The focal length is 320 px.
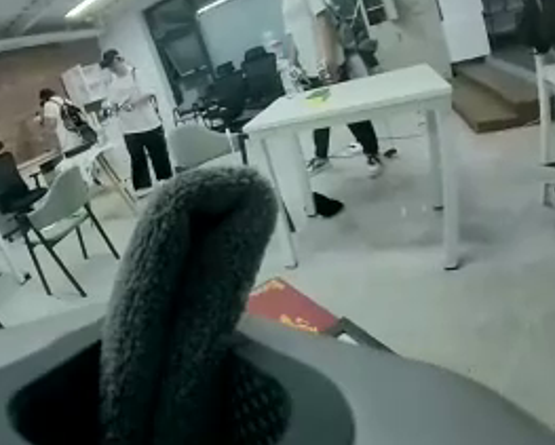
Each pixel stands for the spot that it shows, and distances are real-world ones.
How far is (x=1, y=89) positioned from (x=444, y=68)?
19.777 feet

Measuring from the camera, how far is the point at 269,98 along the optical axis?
4.279 meters

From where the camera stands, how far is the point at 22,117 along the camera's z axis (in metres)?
3.436

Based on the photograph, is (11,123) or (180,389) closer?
(180,389)

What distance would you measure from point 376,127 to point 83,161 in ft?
9.268

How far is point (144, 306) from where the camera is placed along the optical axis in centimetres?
7.1

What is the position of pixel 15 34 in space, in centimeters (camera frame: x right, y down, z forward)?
(-375.2, -273.8, 305.9)

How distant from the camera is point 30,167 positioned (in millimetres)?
3428

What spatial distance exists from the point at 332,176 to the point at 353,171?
0.528 feet

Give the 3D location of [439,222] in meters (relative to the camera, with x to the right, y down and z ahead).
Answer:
(0.853, 0.022, 1.729)

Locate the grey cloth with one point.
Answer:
[176, 300]

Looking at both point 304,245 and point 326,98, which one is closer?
point 326,98

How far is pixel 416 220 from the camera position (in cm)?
180.5

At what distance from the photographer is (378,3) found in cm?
345.6

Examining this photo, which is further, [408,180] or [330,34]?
[408,180]

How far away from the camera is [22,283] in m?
1.987

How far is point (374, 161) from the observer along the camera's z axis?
2.470 meters

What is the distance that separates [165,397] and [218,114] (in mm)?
4743
